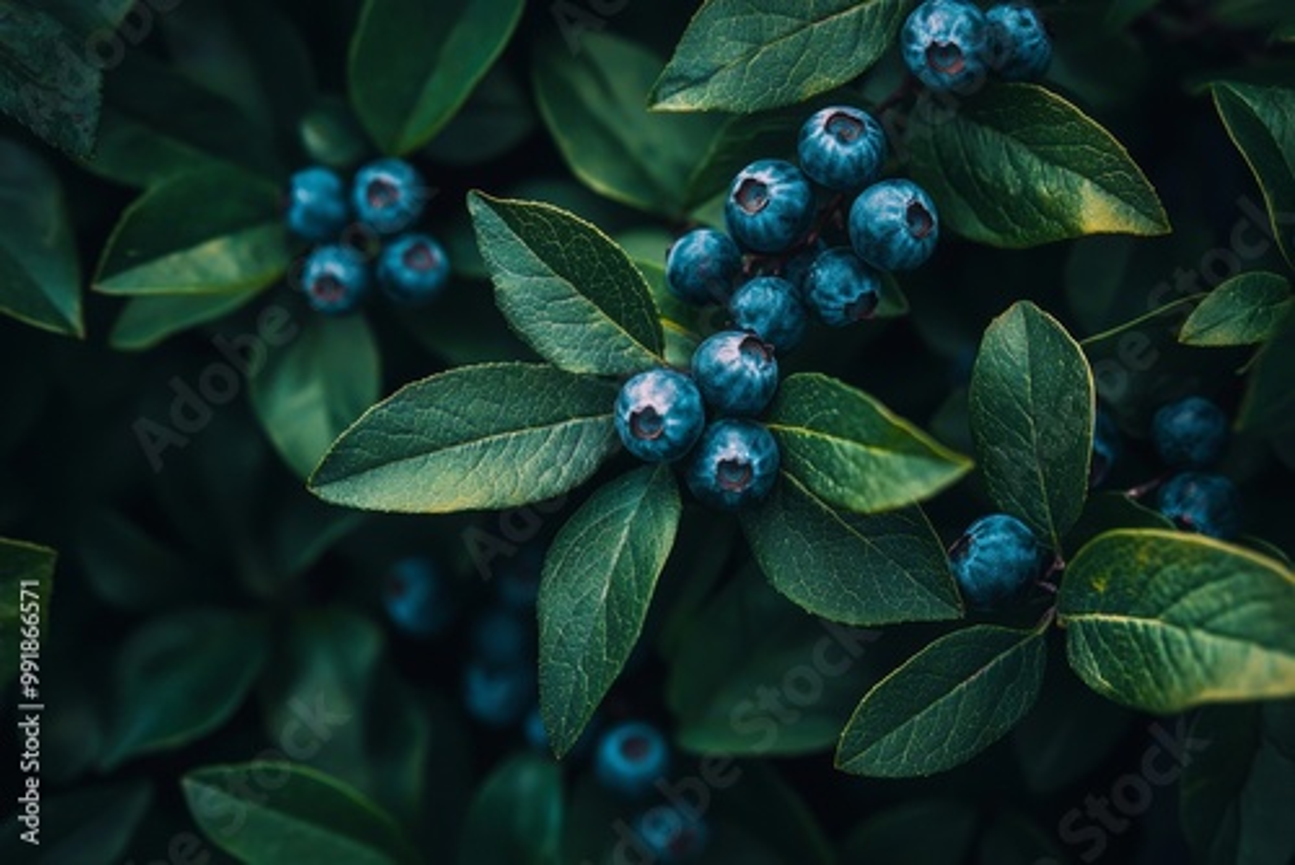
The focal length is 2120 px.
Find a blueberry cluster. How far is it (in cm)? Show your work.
Position in the image: (379, 236)
Opposite edges: (293, 174), (433, 296)
Span in the image = sqrt((433 - 293)^2 + (296 - 174)^2) = 186 px
Real span: about 3.0 cm
Depth = focal length * real span / span in the image = 2120 * 3.0 / 186 = 34.2 cm
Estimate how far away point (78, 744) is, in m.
0.365
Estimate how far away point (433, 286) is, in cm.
34.6
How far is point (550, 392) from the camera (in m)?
0.293
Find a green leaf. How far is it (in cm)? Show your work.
Position in the image: (472, 441)
Opposite edges: (312, 477), (609, 413)
Span in the image = sqrt((609 - 312)^2 + (477 - 413)^2) = 304 px
Real span: about 4.1 cm
Depth = focal length * real span / span in the image = 2120 * 4.1 / 304 = 28.6 cm
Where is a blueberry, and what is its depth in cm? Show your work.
Position in the image: (995, 560)
Opposite edges: (967, 604), (1021, 524)
Span in the image = sqrt((1021 - 967)^2 + (604 - 524)^2) = 97 px
Real span: about 1.3 cm
Depth = focal length * real span / span in the image = 2120 * 1.3 / 97 = 28.4 cm
